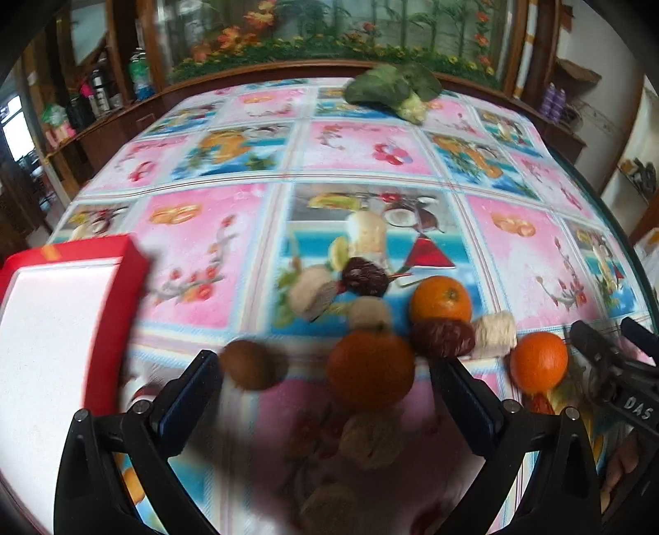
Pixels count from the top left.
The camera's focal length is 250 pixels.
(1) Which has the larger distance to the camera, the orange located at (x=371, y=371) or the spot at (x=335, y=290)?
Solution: the spot at (x=335, y=290)
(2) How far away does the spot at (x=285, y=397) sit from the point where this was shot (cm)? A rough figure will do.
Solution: 10 cm
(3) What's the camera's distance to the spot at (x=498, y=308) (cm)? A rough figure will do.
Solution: 13 cm
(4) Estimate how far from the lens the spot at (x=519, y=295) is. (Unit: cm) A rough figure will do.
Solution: 13 cm
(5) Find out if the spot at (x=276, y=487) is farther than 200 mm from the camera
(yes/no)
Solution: no
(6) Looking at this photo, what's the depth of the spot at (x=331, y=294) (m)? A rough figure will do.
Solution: 0.13 m
